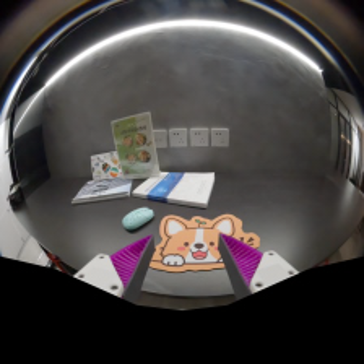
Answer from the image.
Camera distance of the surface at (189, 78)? 21.6 inches
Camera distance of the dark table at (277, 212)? 15.9 inches
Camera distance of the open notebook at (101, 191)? 23.1 inches
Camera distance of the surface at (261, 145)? 25.5 inches
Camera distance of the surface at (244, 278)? 2.7 inches
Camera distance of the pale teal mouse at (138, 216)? 15.4 inches
